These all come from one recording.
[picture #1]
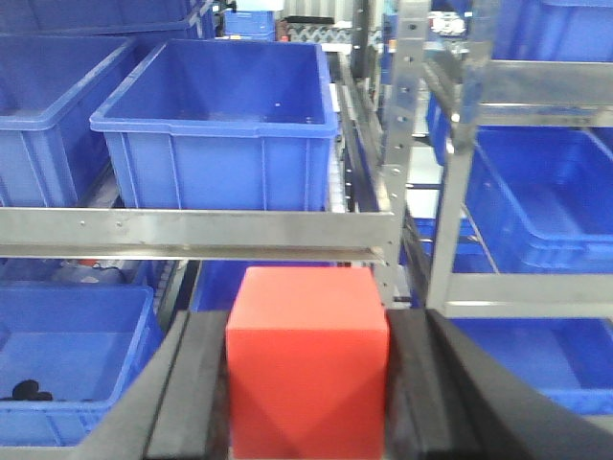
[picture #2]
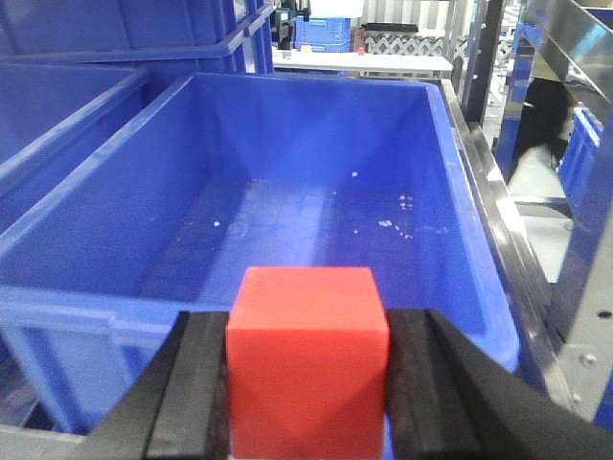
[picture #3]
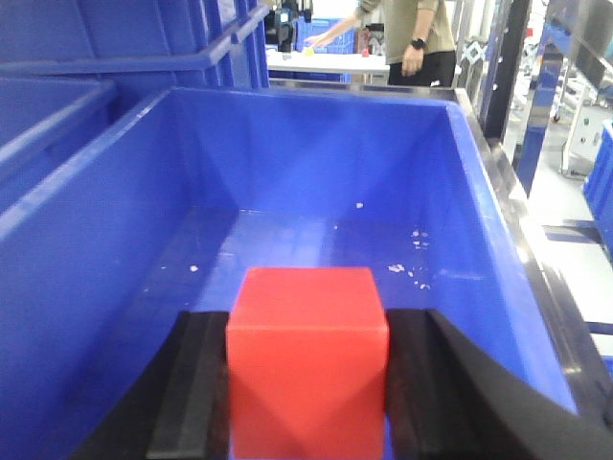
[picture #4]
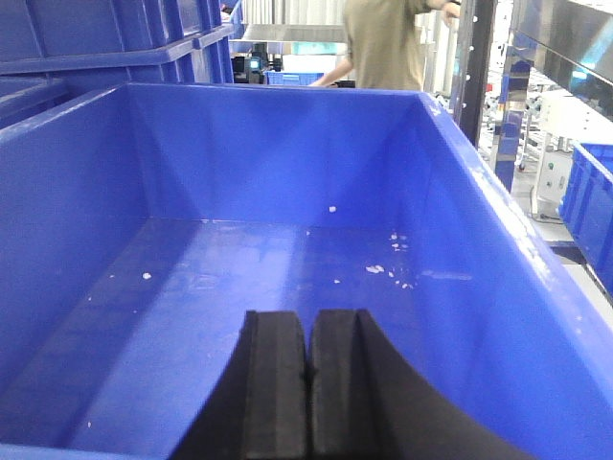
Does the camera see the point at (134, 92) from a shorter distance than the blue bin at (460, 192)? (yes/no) No
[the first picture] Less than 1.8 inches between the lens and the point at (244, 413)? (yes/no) No
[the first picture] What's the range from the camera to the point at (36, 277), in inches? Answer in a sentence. It's roughly 52 inches from the lens.
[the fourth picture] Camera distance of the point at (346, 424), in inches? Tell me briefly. Depth: 3 inches.
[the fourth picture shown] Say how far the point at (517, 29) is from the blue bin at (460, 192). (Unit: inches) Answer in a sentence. I'd say 24 inches.
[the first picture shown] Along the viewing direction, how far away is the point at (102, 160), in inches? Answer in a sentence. The camera is 34 inches from the point at (102, 160).
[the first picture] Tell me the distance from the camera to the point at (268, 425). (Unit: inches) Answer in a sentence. The depth is 4 inches.
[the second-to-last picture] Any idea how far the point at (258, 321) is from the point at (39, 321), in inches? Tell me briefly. 13 inches
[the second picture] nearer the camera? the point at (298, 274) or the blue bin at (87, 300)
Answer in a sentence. I'd say the point at (298, 274).
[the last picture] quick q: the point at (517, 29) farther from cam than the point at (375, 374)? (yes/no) Yes
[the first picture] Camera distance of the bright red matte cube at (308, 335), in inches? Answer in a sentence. It's roughly 4 inches from the lens.
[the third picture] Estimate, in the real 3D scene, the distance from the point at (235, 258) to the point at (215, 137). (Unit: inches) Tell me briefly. Looks like 6 inches.
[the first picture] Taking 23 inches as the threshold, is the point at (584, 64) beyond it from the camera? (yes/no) Yes
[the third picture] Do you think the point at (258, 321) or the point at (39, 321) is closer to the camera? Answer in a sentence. The point at (258, 321) is in front.
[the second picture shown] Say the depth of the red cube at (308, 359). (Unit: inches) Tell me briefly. Estimated at 4 inches.
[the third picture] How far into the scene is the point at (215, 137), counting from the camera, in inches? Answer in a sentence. That's 23 inches.
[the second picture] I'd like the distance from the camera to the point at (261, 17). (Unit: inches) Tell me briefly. Maybe 33 inches.
